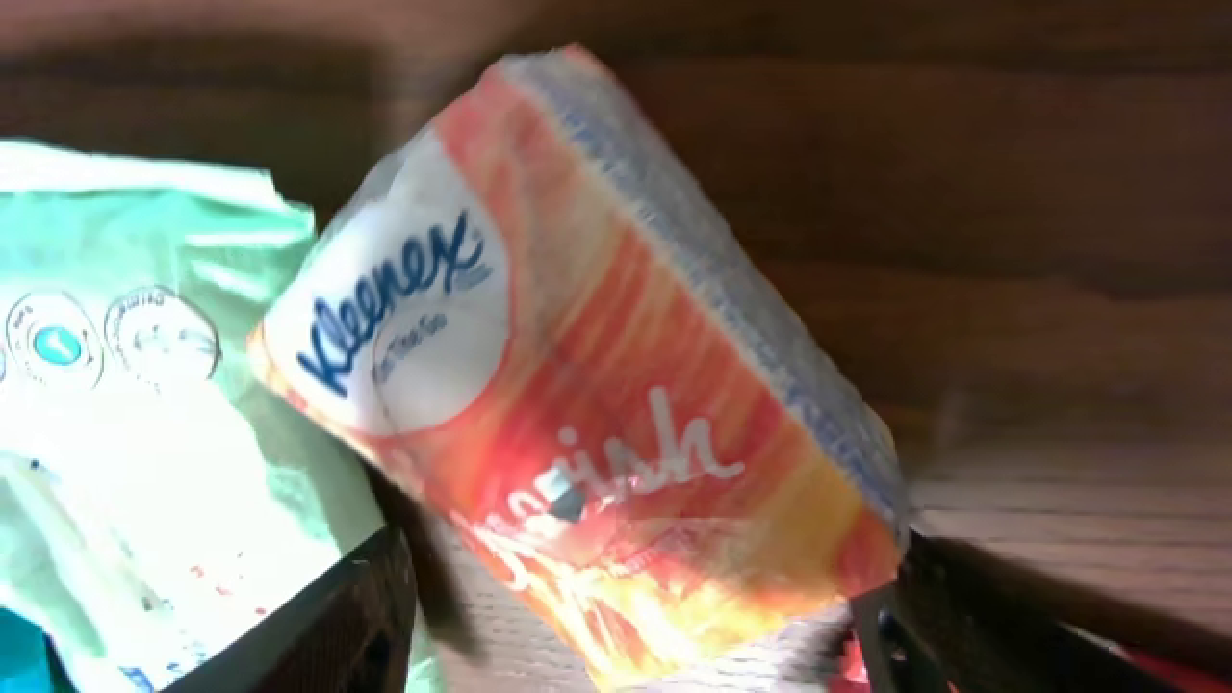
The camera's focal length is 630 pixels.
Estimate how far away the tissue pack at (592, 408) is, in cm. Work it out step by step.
True span: about 6.9 cm
Opposite edges: (382, 163), (781, 627)
Span in pixels = sqrt((781 - 382)^2 + (627 - 163)^2) = 612 px
Depth = focal length * true span / span in pixels = 630 * 6.9 / 612 = 7.1 cm
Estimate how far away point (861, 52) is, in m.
0.073
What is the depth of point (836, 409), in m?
0.071
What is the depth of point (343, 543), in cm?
8.9
